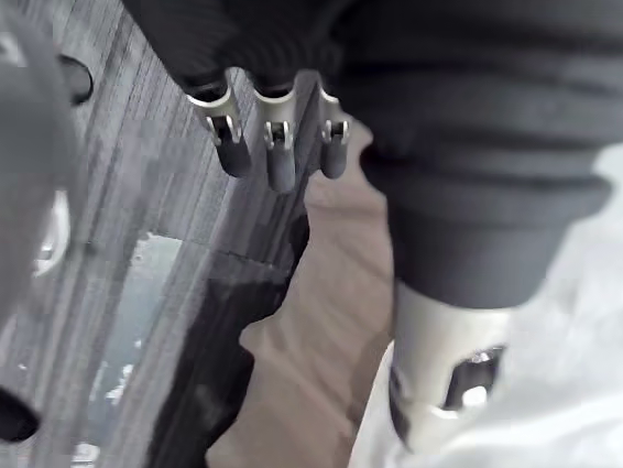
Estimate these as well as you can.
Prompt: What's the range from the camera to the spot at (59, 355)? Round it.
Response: 0.61 meters.

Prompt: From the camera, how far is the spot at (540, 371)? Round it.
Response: 0.20 meters.

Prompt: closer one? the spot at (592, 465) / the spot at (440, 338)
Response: The spot at (440, 338).

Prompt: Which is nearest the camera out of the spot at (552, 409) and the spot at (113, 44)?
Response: The spot at (552, 409).

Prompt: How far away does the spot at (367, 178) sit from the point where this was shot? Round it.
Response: 0.07 meters.

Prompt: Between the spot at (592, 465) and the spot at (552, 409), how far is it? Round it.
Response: 0.03 meters.

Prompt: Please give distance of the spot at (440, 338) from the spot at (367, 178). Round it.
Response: 0.03 meters.

